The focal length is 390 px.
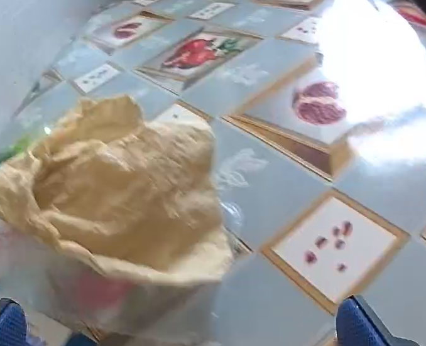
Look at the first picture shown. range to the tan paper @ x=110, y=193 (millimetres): 196
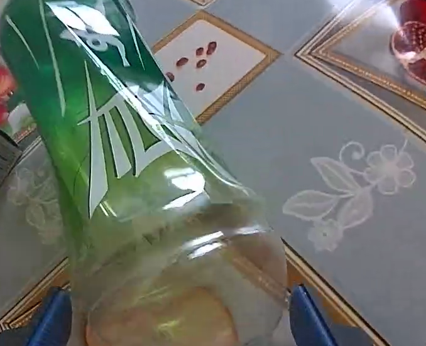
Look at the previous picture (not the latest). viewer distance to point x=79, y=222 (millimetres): 189
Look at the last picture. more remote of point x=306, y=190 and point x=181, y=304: point x=306, y=190
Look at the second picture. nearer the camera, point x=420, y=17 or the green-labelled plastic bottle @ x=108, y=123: green-labelled plastic bottle @ x=108, y=123
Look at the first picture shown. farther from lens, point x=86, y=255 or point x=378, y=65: point x=378, y=65
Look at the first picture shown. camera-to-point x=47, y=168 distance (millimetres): 203
